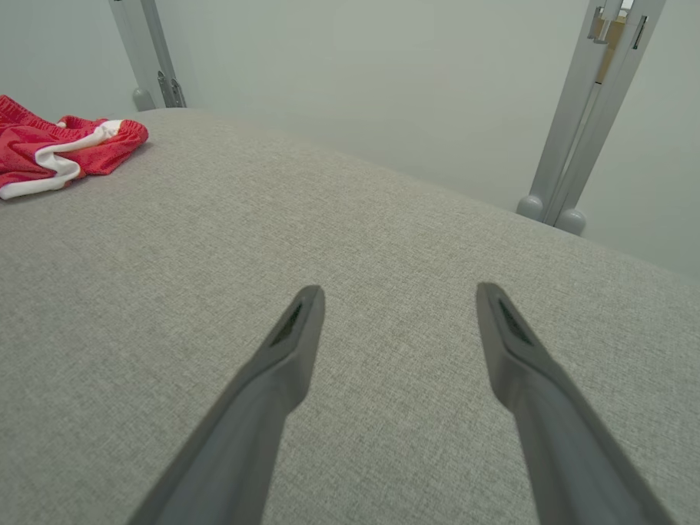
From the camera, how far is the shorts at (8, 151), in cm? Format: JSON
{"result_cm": 33.4}
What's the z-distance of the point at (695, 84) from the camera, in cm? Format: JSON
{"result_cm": 39.6}
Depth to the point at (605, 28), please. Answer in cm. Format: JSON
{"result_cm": 42.5}
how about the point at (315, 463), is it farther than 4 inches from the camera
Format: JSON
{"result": true}
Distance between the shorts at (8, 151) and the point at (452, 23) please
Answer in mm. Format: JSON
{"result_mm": 545}
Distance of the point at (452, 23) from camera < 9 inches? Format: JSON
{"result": false}
